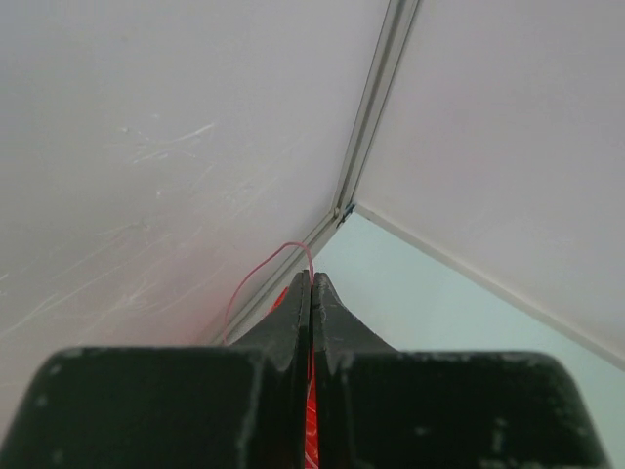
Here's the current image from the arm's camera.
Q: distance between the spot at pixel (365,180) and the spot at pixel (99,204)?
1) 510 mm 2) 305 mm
1)

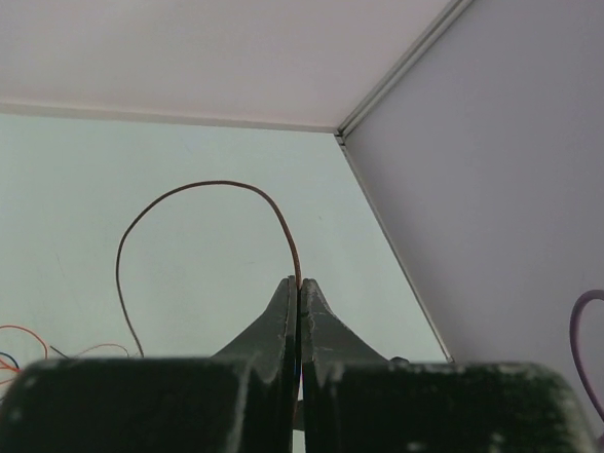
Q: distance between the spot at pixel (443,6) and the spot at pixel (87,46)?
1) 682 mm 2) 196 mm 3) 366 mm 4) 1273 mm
1)

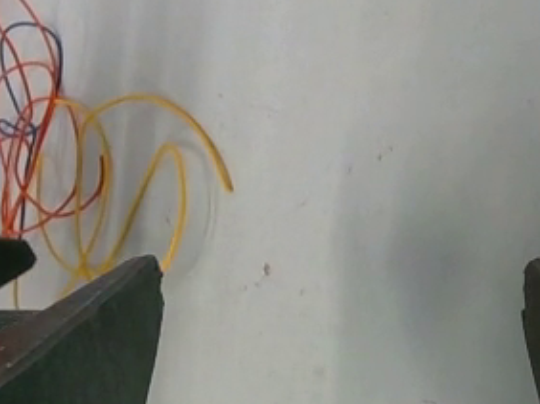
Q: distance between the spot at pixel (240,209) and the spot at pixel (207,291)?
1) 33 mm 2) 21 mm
1)

